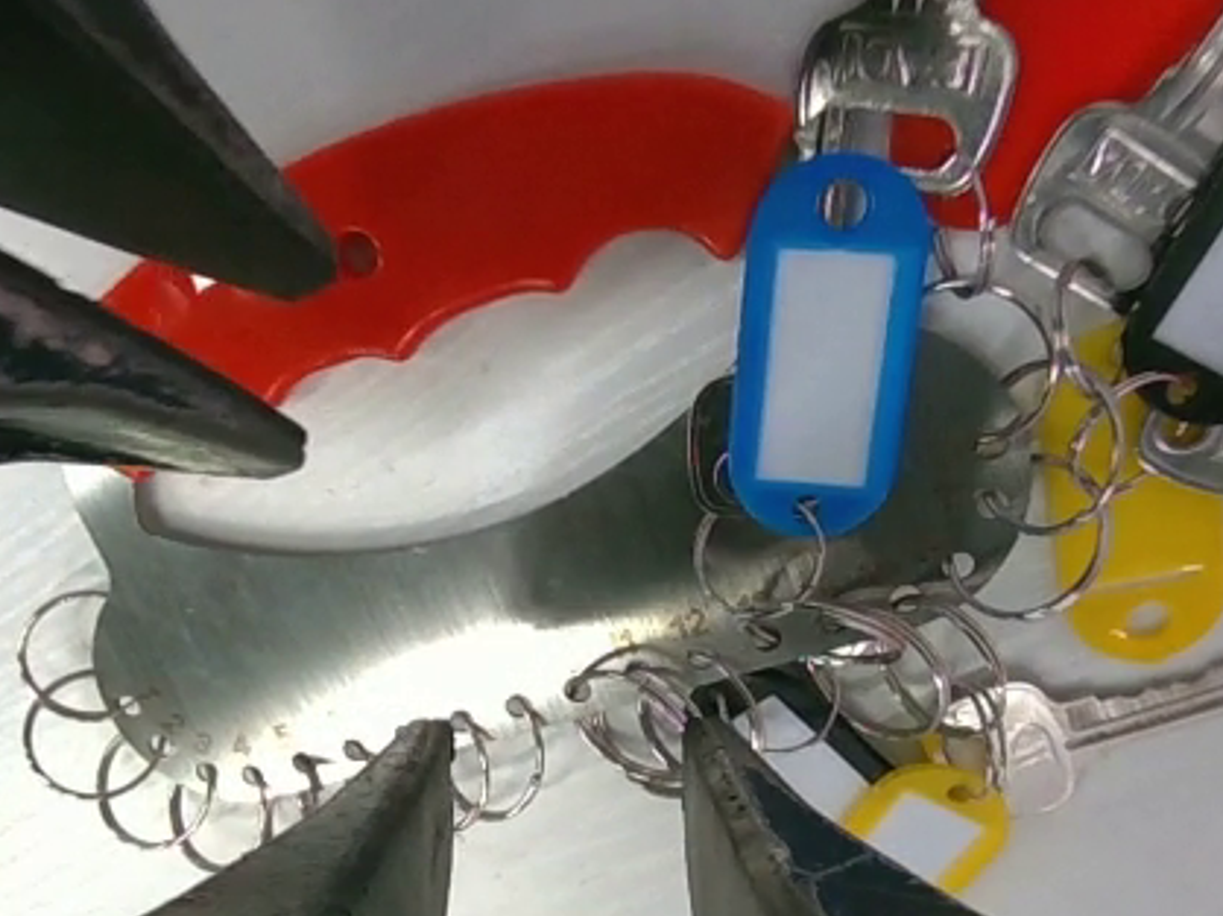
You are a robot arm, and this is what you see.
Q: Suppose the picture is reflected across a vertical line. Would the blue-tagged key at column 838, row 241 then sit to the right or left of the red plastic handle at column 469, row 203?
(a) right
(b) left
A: (b) left
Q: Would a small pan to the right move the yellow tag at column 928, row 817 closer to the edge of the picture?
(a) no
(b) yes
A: (a) no
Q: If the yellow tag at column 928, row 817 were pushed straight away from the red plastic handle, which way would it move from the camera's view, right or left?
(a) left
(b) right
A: (b) right
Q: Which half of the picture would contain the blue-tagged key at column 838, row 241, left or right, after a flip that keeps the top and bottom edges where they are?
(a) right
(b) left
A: (b) left
